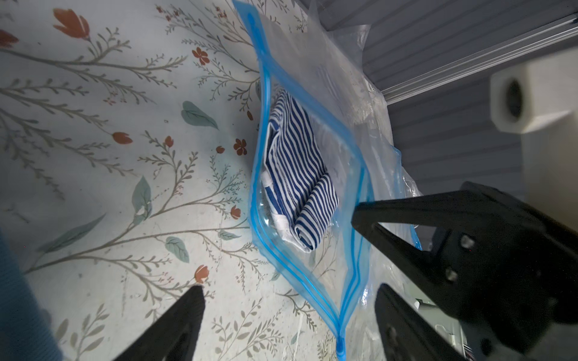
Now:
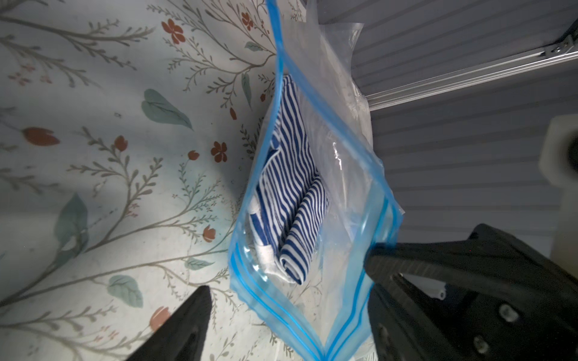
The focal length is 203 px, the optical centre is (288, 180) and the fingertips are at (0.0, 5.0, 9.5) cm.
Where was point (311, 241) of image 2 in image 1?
[324, 217]
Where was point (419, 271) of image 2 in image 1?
[393, 218]
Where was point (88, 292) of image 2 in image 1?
[153, 245]
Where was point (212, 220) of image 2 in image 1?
[237, 201]
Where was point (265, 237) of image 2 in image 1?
[279, 208]
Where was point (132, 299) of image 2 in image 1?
[182, 256]
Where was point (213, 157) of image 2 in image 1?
[236, 151]
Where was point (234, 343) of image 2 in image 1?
[261, 306]
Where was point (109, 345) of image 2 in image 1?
[168, 286]
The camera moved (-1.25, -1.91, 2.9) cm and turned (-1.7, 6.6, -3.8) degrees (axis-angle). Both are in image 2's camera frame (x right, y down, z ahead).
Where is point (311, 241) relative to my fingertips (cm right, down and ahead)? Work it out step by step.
Same point in image 1: (324, 217)
Lens distortion: small
With the camera's turn undone = (324, 217) rotated by (1.7, -6.6, 3.8) degrees = (298, 212)
Shift in y = 212 - 241 = -29 px
Pixels from centre = 212 - 180 = 32 px
Depth = (focal length * move down - pixels from centre * move ahead) / shift = (203 * (-1.91) - 32 * 2.9) / (-29) = (-387.73 - 92.8) / (-29) = -480.53 / (-29) = 16.6 cm
Right of the camera ~ 1.9 cm
Down from the camera ~ 4.7 cm
From the fingertips = (right, down, depth) - fingertips = (1.9, 4.7, 16.6) - (0.0, 5.0, 9.5) = (1.9, -0.3, 7.1) cm
Would closing now pinch that exact spot? no
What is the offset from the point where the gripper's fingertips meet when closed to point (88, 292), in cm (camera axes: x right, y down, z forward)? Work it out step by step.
Same point in image 1: (153, 245)
Lens distortion: small
With the camera's turn undone = (153, 245) rotated by (1.7, -6.6, 3.8) degrees = (113, 233)
Shift in y = 233 - 292 = -59 px
Pixels from centre = 233 - 180 = 53 px
Depth = (focal length * move down - pixels from centre * move ahead) / shift = (203 * (-1.91) - 53 * 2.9) / (-59) = (-387.73 - 153.7) / (-59) = -541.43 / (-59) = 9.2 cm
Right of the camera ~ -9.1 cm
Down from the camera ~ 4.8 cm
From the fingertips = (right, down, depth) - fingertips = (-9.1, 4.8, 9.2) - (0.0, 5.0, 9.5) = (-9.1, -0.2, -0.3) cm
Would closing now pinch that exact spot? no
